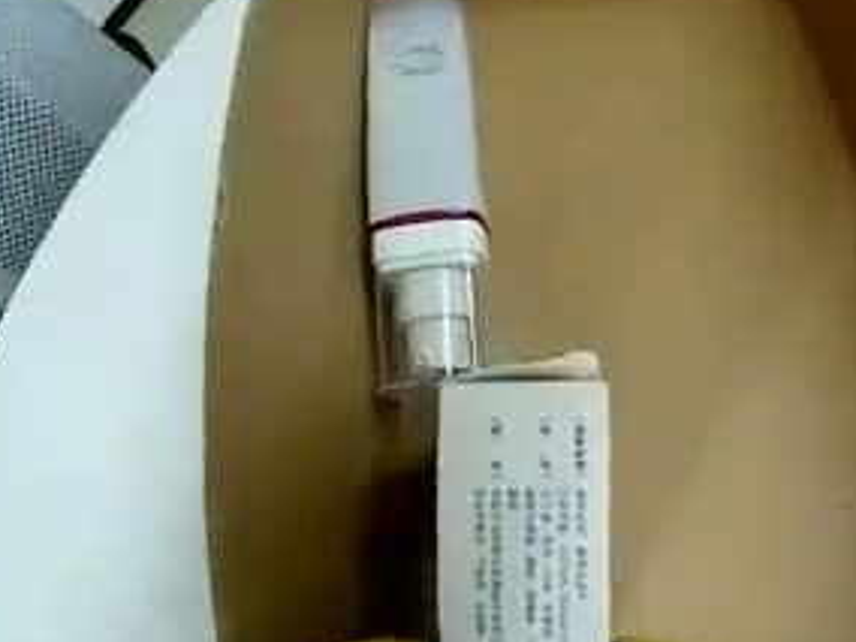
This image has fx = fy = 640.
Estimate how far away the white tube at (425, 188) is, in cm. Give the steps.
Physical span ~ 2.7 cm
Edge pixels: (369, 192), (481, 185)
Apparent span = sqrt((481 - 369)**2 + (192 - 185)**2) = 112 px
Distance from the camera = focal length * physical span / apparent span = 640 * 2.7 / 112 = 15.4 cm
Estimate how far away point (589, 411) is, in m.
0.104
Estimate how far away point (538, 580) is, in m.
0.095
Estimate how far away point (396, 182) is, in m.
0.147
